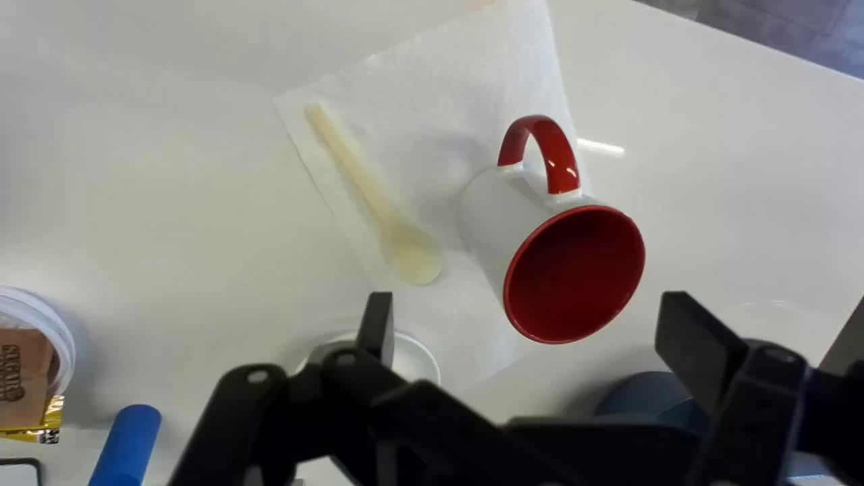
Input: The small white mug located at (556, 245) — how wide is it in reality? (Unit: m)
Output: 0.075
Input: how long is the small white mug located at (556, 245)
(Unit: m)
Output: 0.127
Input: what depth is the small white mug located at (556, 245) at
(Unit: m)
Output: 0.340
